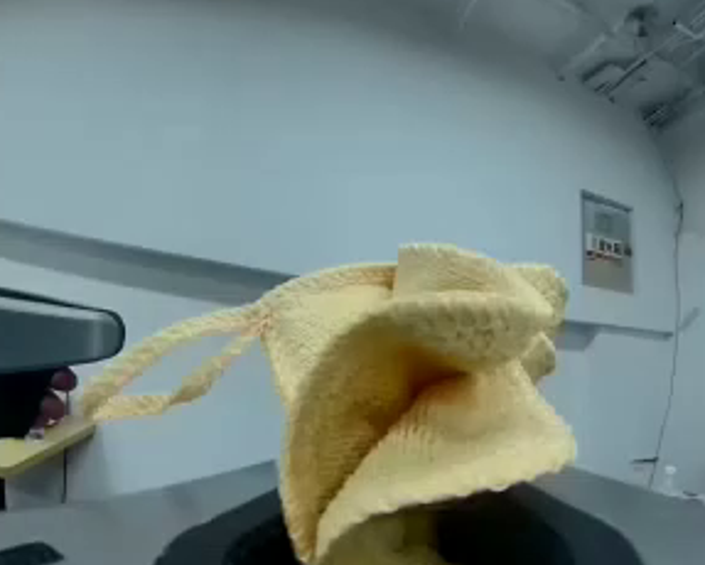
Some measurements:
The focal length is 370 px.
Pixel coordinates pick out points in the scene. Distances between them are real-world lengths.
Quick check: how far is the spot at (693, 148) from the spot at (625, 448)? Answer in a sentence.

Between the spot at (693, 148) and the spot at (625, 448), the distance is 199 cm.

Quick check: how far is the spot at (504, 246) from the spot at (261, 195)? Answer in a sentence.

Between the spot at (504, 246) and the spot at (261, 195), the distance is 111 cm.

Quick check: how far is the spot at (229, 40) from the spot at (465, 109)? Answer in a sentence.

Between the spot at (229, 40) and the spot at (465, 109), the distance is 118 cm.

